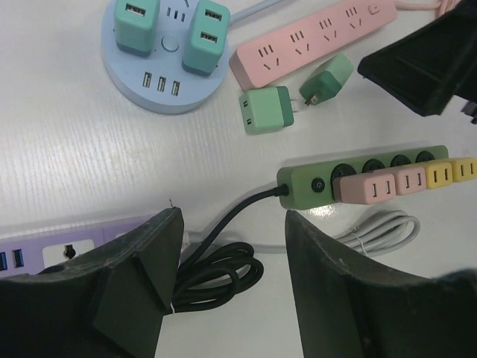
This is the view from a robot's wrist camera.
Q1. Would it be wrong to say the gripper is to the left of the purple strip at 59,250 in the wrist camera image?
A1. Yes.

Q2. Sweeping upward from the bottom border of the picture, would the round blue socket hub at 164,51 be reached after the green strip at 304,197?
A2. Yes.

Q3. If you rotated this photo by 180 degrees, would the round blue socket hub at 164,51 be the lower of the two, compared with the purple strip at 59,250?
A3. Yes.

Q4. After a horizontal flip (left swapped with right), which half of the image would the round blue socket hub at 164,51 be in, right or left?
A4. Right.

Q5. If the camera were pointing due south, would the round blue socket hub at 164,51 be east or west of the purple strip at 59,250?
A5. West.

